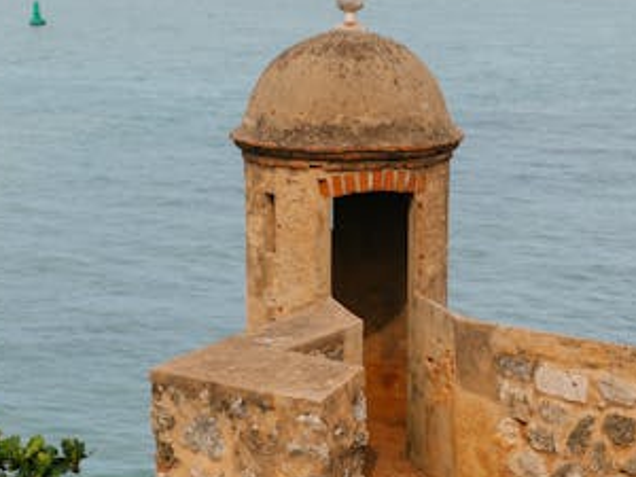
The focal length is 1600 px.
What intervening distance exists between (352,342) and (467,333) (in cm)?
68

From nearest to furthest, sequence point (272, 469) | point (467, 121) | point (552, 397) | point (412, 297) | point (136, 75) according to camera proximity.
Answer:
point (272, 469) → point (552, 397) → point (412, 297) → point (467, 121) → point (136, 75)

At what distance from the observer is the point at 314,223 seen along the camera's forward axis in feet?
34.5

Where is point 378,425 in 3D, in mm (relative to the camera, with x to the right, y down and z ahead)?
(446, 1375, 11768)

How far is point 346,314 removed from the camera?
9.68 metres

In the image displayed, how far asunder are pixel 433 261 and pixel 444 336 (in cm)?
128

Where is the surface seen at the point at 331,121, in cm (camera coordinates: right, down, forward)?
(9, -76, 1037)

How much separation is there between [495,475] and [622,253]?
35.1m

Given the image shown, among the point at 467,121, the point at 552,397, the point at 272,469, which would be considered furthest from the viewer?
the point at 467,121

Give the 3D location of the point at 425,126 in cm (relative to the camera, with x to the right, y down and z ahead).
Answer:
(71, -74, 1052)

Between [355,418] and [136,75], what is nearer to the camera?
[355,418]

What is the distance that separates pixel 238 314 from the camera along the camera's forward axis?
36.3 meters

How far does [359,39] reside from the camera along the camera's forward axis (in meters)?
10.7

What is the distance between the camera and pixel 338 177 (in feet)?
34.3

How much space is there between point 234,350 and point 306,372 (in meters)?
0.58

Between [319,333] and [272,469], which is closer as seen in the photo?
[272,469]

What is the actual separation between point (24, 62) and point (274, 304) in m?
68.4

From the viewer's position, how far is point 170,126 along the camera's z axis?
59968 millimetres

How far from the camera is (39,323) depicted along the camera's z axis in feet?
119

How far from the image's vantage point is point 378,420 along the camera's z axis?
38.9 feet

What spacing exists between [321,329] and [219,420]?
171 centimetres

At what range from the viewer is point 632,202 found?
4966cm

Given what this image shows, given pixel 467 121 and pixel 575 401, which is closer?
pixel 575 401
